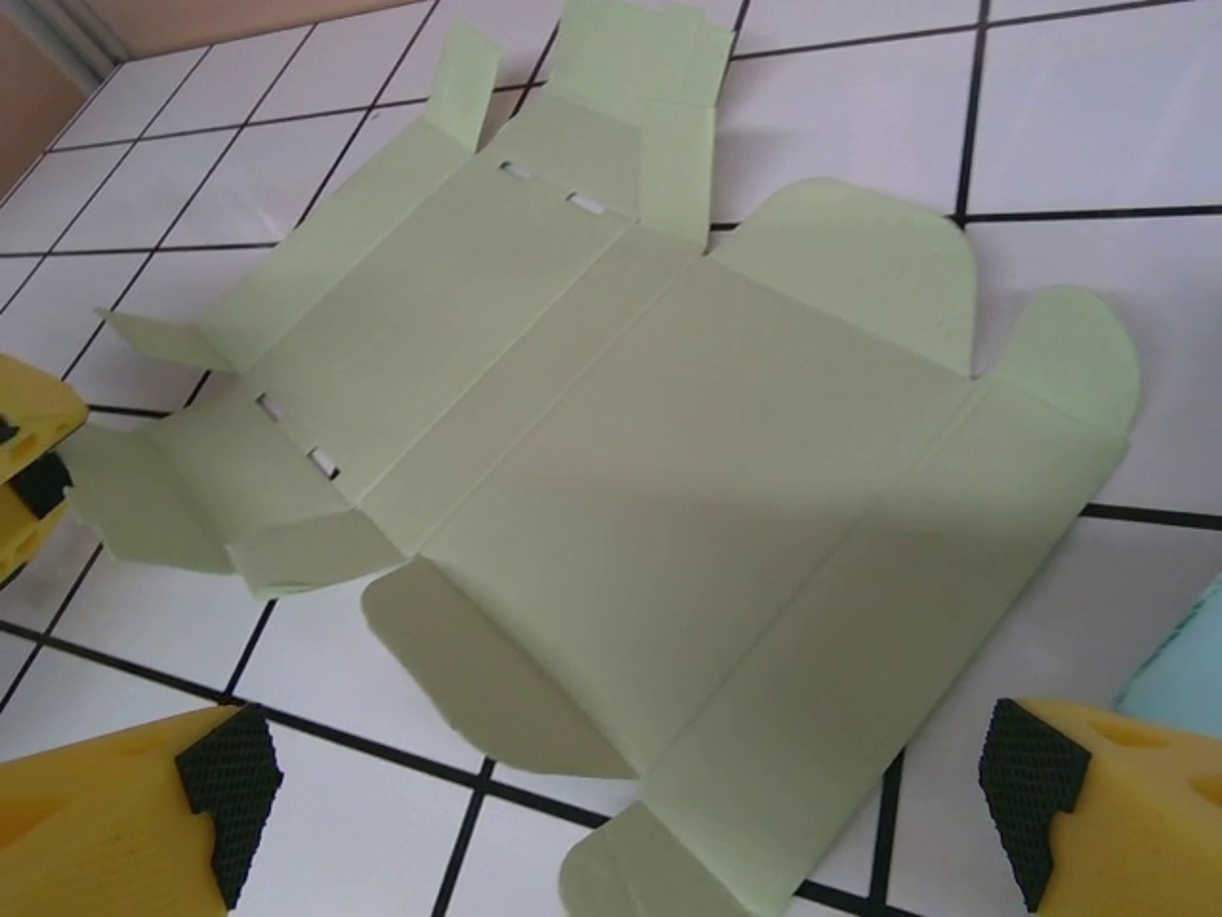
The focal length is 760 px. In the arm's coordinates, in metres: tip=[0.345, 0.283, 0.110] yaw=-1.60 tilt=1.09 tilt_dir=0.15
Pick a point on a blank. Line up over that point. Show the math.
Blank: at (650, 478)
Where the gripper would land: (768, 849)
Error right in the image ~ -0.023 m
Error up in the image ~ 0.102 m
Image right, in the arm's axes = (cos(yaw), sin(yaw)) = (cos(-1.60), sin(-1.60)) = (-0.029, -1.000)
Image up, in the arm's axes = (-sin(yaw), cos(yaw)) = (1.000, -0.029)
Move = error right * image right + error up * image up = -0.023 * (-0.029, -1.000) + 0.102 * (1.000, -0.029) = (0.103, 0.020) m
New position = tip + move = (0.345, 0.283) + (0.103, 0.020) = (0.448, 0.303) m
Distance to move = sqrt(0.103**2 + 0.020**2) = 0.105 m
Lined up before the move (within 0.02 m)? 0.105 >= 0.02, so no
